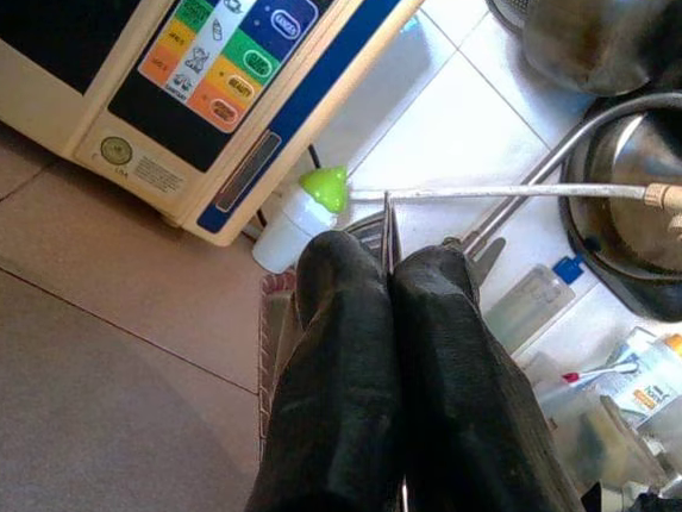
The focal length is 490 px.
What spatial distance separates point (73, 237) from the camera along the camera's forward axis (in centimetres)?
29.5

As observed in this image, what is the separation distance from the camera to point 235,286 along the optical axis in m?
0.390

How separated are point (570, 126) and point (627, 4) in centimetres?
17.5

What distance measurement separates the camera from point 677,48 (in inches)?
17.35

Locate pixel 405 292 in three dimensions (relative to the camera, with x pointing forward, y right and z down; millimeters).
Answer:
(80, 11, 6)

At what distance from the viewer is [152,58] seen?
0.967 ft

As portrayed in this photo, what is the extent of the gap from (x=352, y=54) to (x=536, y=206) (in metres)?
0.384

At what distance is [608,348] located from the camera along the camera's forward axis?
73.0 centimetres

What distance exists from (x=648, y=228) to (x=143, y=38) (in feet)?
1.729

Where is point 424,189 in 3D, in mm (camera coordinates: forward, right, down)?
(549, 96, -76)

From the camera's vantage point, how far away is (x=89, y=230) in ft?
1.025

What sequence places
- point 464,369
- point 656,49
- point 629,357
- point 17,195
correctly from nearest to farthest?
point 464,369 → point 17,195 → point 656,49 → point 629,357

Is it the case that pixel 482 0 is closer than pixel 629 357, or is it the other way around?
pixel 482 0

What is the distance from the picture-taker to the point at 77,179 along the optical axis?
1.133 feet

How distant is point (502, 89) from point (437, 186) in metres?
0.127

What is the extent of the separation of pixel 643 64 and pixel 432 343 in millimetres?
505

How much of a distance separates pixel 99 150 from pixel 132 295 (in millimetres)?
101

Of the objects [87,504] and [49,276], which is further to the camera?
[49,276]

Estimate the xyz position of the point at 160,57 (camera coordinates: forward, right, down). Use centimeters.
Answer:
(29.5, -11.2, -12.2)

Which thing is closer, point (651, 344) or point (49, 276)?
point (49, 276)

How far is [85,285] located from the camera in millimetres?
272

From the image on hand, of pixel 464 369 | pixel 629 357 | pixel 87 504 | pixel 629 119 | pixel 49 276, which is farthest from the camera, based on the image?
pixel 629 357

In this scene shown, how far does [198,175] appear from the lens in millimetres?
334
